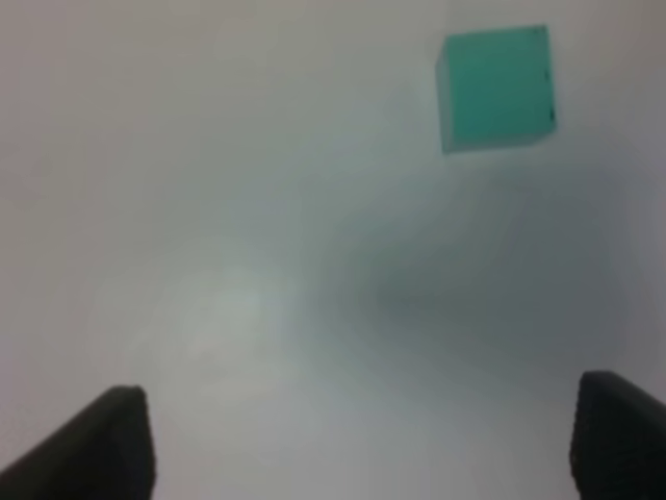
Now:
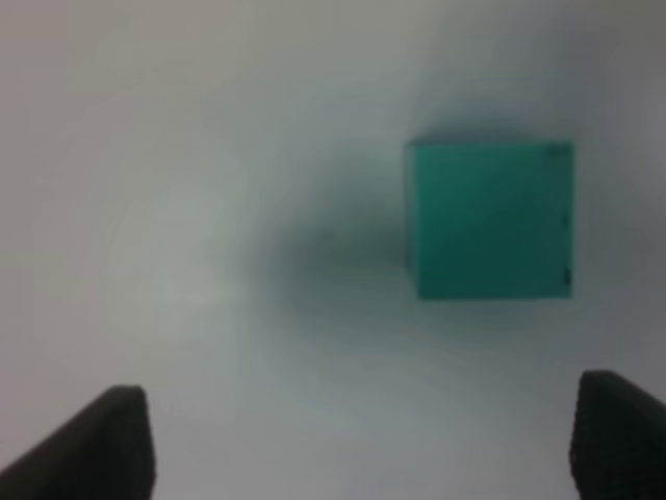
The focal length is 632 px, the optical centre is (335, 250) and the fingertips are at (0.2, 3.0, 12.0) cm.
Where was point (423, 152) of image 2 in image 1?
[450, 41]
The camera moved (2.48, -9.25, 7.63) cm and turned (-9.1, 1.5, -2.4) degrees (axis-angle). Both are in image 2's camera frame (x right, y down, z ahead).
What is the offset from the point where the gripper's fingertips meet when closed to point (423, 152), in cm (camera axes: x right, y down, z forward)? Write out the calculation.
Same point in image 1: (450, 41)
Lens distortion: small
Corrected for the turn = (450, 41) rotated by (9.1, -1.5, 2.4) degrees = (452, -71)
Parallax in y = -71 - 152 = -223 px
Pixels from centre = -71 - 250 = -321 px
Depth = (focal length × move down - pixels from centre × move ahead) / parallax = (632 × (-9.25) - (-321) × 7.63) / (-223) = (-5846 - (-2449.23)) / (-223) = -3396.77 / (-223) = 15.2 cm
Right of the camera = (x - centre x) × depth / focal length = (423 - 335) × 15.2 / 632 = 2.1 cm
Down from the camera = (y - centre y) × depth / focal length = (152 - 250) × 15.2 / 632 = -2.4 cm
From the fingertips = (right, down, depth) - fingertips = (2.1, -2.4, 15.2) - (0.2, 3.0, 12.0) = (1.9, -5.4, 3.2) cm
Between the fingers? no
